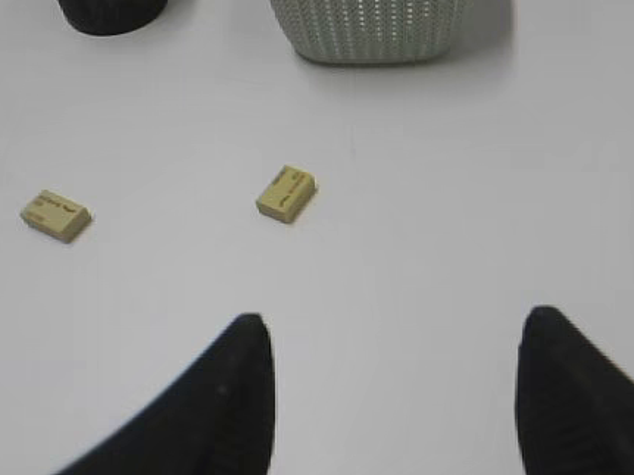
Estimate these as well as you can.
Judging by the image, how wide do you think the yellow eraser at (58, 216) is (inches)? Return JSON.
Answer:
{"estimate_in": 0.9}
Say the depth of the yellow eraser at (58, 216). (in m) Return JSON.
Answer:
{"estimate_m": 0.407}
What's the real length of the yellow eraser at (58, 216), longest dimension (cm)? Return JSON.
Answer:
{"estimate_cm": 3.3}
